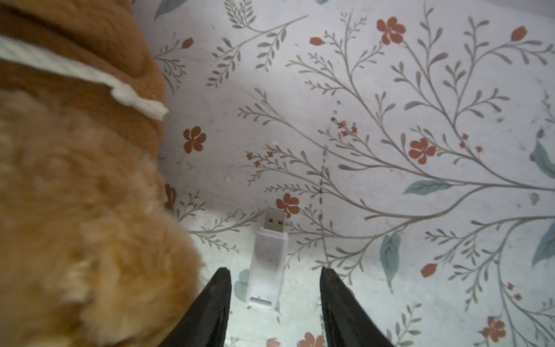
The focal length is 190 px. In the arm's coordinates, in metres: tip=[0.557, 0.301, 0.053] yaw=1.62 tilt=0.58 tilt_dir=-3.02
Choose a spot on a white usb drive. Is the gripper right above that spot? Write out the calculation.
White usb drive: at (269, 260)
Where the gripper would land: (278, 261)
Gap right in the picture ≈ -0.006 m
Gap up in the picture ≈ 0.000 m
Picture right, in the arm's axes = (cos(yaw), sin(yaw)) = (cos(1.62), sin(1.62)) = (-0.049, 0.999)
Picture up, in the arm's axes = (-sin(yaw), cos(yaw)) = (-0.999, -0.049)
Move = gap right × picture right + gap up × picture up = -0.006 × (-0.049, 0.999) + 0.000 × (-0.999, -0.049) = (0.000, -0.006) m
Goal = tip + move = (0.557, 0.301) + (0.000, -0.006) = (0.557, 0.295) m
Distance to move = √(0.000² + (-0.006)²) = 0.006 m
Lined up (within 0.02 m)? 0.006 < 0.02, so yes
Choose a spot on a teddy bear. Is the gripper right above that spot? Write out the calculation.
Teddy bear: at (75, 210)
Where the gripper would land: (278, 261)
Gap right in the picture ≈ -0.051 m
Gap up in the picture ≈ 0.036 m
Picture right, in the arm's axes = (cos(yaw), sin(yaw)) = (cos(1.62), sin(1.62)) = (-0.049, 0.999)
Picture up, in the arm's axes = (-sin(yaw), cos(yaw)) = (-0.999, -0.049)
Move = gap right × picture right + gap up × picture up = -0.051 × (-0.049, 0.999) + 0.036 × (-0.999, -0.049) = (-0.033, -0.053) m
Goal = tip + move = (0.557, 0.301) + (-0.033, -0.053) = (0.524, 0.248) m
Distance to move = √((-0.033)² + (-0.053)²) = 0.062 m
Lined up (within 0.02 m)? 0.062 ≥ 0.02, so no
